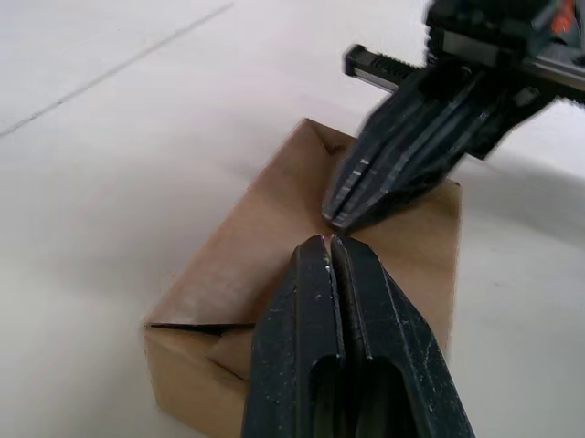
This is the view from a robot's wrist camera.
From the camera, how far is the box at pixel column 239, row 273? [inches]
About 4 in.
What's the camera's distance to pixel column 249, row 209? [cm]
About 11 cm.
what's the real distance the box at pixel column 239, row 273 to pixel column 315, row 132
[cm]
About 7 cm.
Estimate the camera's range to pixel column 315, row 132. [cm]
About 14 cm.
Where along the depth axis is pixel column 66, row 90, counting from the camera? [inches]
About 9 in.
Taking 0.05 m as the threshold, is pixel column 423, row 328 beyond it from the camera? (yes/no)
Yes.
